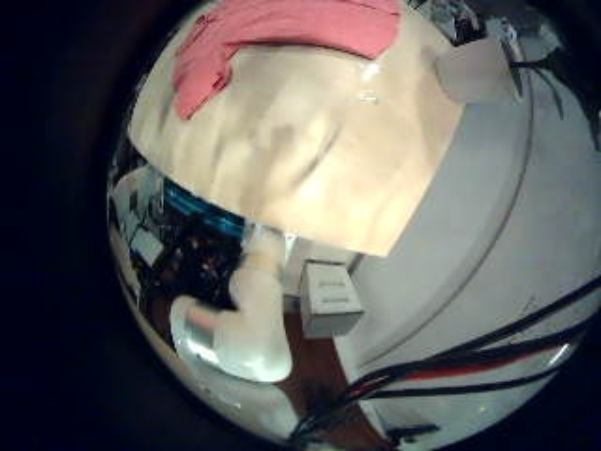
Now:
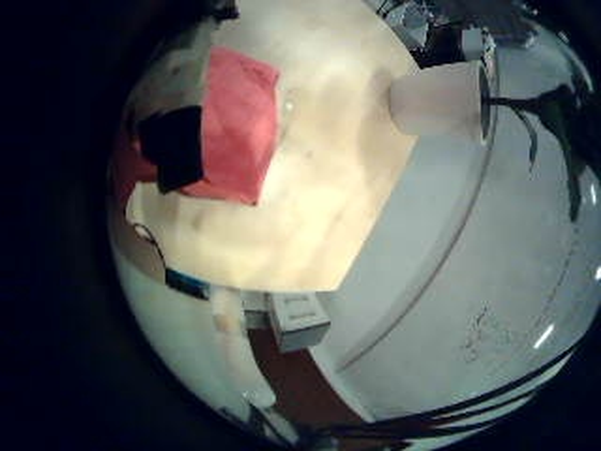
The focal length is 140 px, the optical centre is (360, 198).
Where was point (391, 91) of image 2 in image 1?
[436, 63]
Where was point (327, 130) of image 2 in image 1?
[391, 86]
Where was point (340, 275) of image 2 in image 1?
[394, 235]
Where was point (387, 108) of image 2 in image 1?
[435, 75]
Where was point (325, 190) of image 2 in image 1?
[389, 136]
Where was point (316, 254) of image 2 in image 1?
[373, 203]
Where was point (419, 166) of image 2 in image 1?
[465, 150]
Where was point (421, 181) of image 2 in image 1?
[468, 164]
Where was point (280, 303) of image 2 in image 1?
[315, 284]
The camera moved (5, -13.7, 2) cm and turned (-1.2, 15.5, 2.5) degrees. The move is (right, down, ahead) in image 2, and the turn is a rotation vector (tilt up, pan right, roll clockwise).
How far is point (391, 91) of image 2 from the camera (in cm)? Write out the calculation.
In image 1: (436, 63)
Lens distortion: too large to triangulate
Depth ≈ 28.1 cm
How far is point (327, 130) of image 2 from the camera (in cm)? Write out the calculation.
In image 1: (391, 86)
Lens distortion: too large to triangulate
Depth ≈ 25.0 cm
